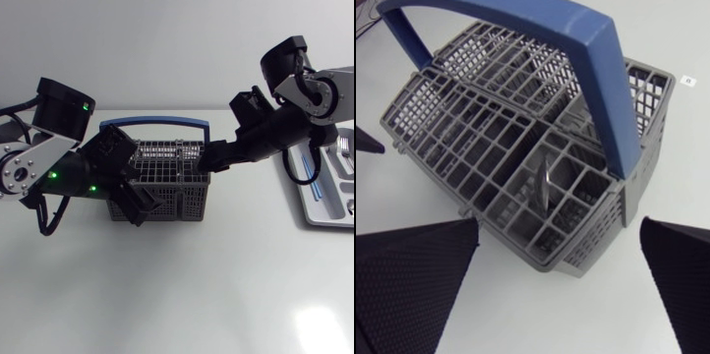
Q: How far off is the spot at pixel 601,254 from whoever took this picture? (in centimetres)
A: approx. 24.3 centimetres
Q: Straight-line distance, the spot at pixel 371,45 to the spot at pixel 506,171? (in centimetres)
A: approx. 74.6 centimetres
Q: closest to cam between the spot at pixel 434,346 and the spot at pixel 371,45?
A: the spot at pixel 434,346
